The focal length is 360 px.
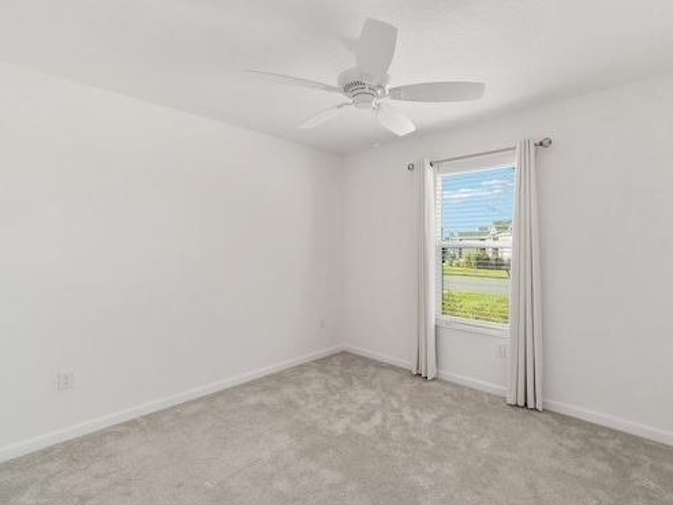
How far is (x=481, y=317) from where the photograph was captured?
3.28 metres

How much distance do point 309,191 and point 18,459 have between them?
120 inches

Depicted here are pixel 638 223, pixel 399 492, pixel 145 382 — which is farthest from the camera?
pixel 145 382

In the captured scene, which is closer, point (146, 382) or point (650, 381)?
point (650, 381)

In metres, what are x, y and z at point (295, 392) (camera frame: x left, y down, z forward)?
(0.34, 1.22, 3.26)

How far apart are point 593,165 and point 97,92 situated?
360 centimetres

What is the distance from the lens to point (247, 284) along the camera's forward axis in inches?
142

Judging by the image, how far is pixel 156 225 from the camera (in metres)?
3.02

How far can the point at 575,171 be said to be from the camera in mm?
2588

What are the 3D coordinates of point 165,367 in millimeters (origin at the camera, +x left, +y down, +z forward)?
(1347, 920, 3086)

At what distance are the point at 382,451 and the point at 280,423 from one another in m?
0.80

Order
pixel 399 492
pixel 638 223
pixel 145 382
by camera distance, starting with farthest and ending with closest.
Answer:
pixel 145 382 → pixel 638 223 → pixel 399 492

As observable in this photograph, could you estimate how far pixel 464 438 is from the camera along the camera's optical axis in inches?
94.5

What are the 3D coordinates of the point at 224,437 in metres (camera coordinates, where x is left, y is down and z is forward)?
(0.74, 1.24, 2.57)

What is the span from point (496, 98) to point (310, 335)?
2.98 m

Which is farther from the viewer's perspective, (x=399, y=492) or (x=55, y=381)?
(x=55, y=381)

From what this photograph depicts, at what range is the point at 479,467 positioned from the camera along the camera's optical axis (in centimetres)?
209

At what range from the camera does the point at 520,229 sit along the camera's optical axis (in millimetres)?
2800

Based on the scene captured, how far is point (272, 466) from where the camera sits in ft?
7.29

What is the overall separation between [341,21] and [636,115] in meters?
2.10

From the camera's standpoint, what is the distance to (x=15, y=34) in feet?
6.78

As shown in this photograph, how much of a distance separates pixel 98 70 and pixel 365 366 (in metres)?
3.31

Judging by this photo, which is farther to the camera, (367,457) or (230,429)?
(230,429)
